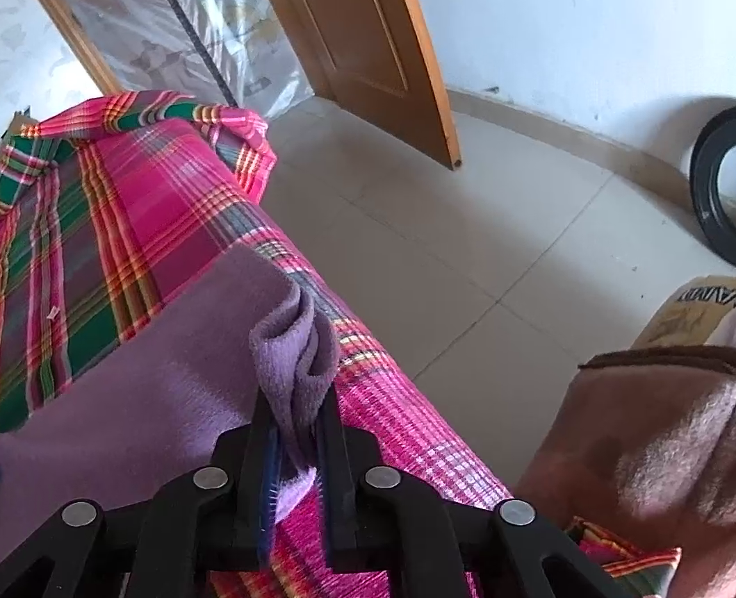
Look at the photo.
The surface at (415, 124) closer than the surface at (227, 75)?
[A] No
[B] Yes
Answer: B
how much further is the surface at (414, 114) than the surface at (238, 345) from the cam
[A] 58 cm
[B] 112 cm
[C] 30 cm
Answer: B
Give me the range from the camera to the surface at (363, 14).
[A] 108 cm
[B] 163 cm
[C] 72 cm
Answer: A
Is the surface at (144, 85) or the surface at (501, 255) the nearer one?
[A] the surface at (501, 255)
[B] the surface at (144, 85)
Answer: A
Q: distance between the surface at (501, 255) and the surface at (238, 345)?
[A] 98 cm
[B] 42 cm
[C] 65 cm
Answer: A
